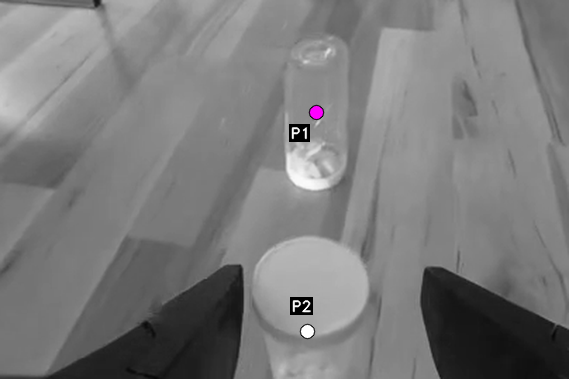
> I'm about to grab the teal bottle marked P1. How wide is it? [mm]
24 mm
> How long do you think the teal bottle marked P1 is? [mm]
65 mm
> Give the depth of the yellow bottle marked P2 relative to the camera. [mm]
91 mm
